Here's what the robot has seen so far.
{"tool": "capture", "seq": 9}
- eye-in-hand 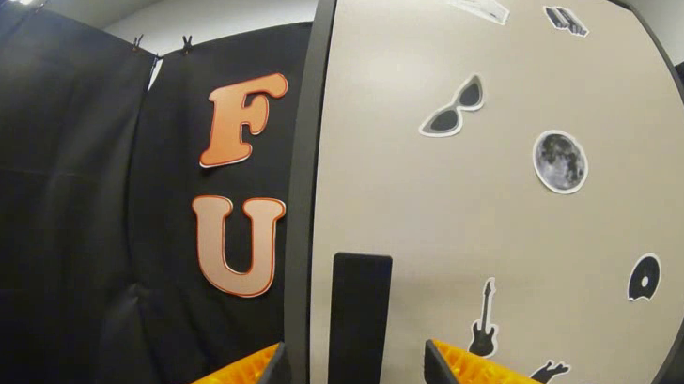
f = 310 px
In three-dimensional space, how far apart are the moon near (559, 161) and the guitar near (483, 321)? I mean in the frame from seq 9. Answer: 13 centimeters
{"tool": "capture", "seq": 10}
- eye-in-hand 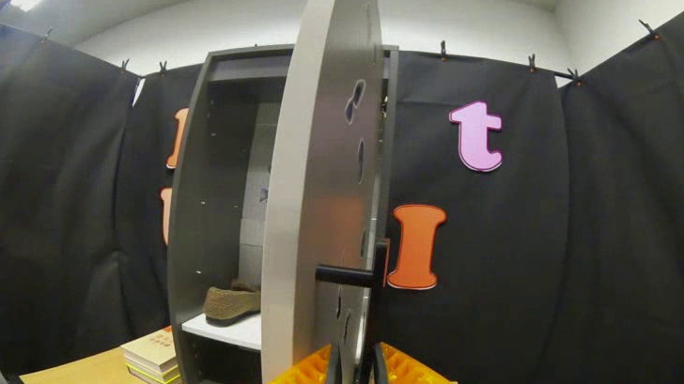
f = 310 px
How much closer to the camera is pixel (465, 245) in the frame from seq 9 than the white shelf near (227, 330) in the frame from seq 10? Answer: 33 centimeters
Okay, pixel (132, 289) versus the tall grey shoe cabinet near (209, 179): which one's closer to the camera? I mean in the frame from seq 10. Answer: The tall grey shoe cabinet near (209, 179)
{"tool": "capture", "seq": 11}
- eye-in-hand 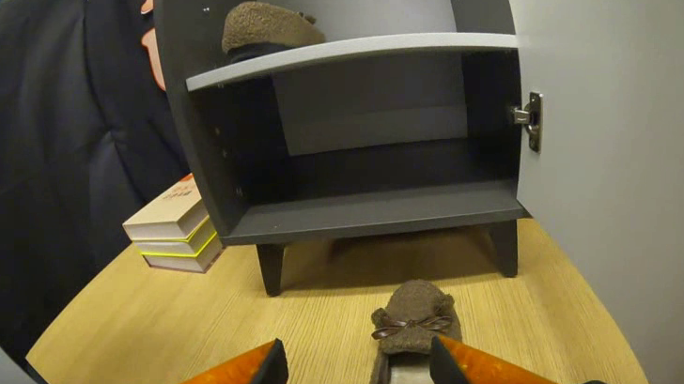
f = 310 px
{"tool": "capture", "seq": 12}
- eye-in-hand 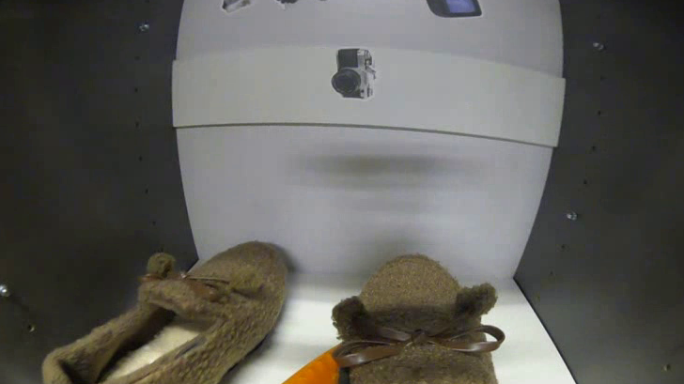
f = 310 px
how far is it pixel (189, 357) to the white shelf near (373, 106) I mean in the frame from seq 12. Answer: 22 centimeters
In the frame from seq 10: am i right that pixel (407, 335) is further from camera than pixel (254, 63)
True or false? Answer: True
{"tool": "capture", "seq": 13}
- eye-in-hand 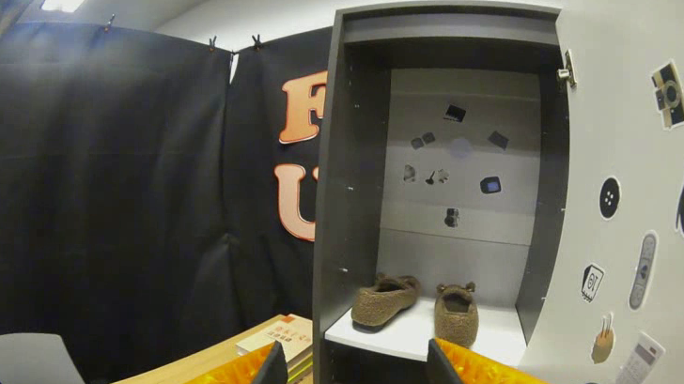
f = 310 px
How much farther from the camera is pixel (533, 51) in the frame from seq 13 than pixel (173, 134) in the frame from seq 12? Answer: 14 centimeters
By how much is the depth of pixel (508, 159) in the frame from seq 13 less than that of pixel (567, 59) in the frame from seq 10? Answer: 75 centimeters
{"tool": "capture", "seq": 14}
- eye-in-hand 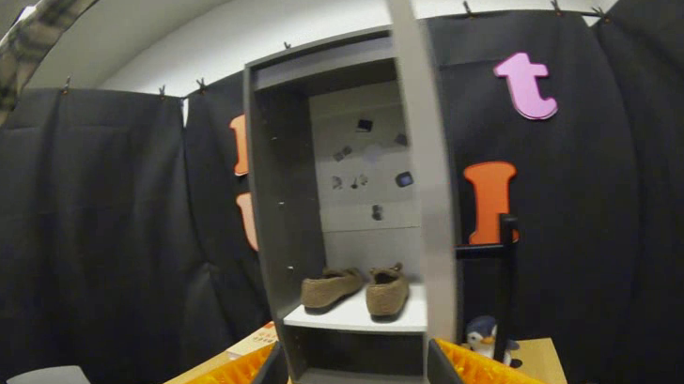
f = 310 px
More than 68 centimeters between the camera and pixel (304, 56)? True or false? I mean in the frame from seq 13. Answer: True
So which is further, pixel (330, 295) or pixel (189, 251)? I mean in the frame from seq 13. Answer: Pixel (189, 251)
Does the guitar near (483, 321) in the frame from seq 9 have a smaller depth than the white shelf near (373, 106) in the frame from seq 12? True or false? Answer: True
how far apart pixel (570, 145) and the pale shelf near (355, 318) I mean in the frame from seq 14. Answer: 84 centimeters
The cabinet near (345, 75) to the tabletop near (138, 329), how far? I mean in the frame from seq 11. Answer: 56 centimeters
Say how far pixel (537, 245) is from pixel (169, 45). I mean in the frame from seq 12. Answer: 39 centimeters
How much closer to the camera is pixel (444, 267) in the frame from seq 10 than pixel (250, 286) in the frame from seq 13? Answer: 25 centimeters
